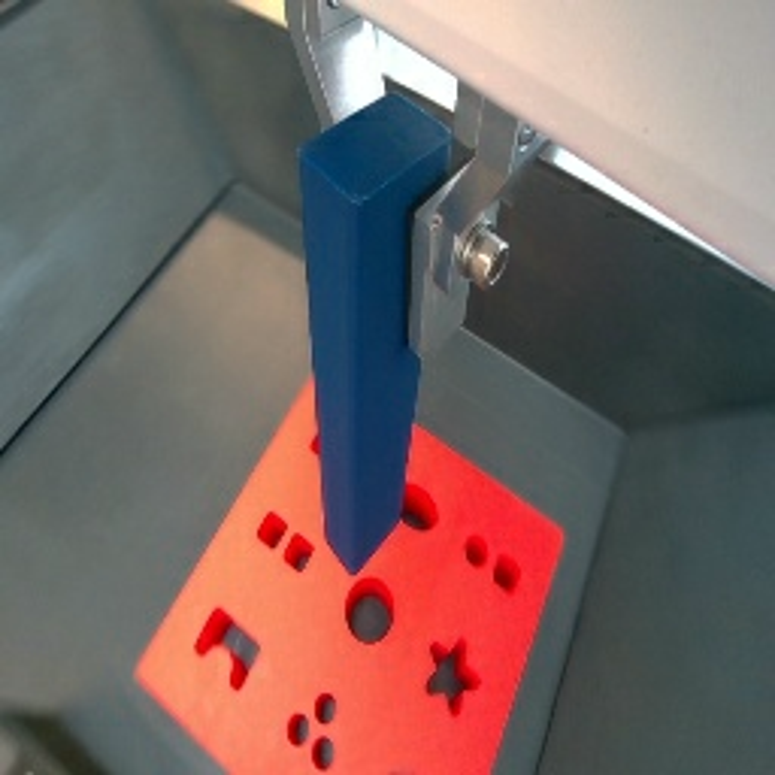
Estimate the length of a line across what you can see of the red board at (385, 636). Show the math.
Physical span ~ 22.8 cm
Endpoints: (218, 535), (506, 709)
Apparent span = sqrt((506 - 218)**2 + (709 - 535)**2) = 336 px
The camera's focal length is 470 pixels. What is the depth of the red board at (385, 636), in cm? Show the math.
Distance from the camera = focal length * physical span / apparent span = 470 * 22.8 / 336 = 31.9 cm
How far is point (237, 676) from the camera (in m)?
0.335
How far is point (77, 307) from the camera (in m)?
0.466
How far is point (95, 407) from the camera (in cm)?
45.3
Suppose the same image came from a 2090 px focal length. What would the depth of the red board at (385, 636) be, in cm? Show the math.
Distance from the camera = focal length * physical span / apparent span = 2090 * 22.8 / 336 = 141.8 cm
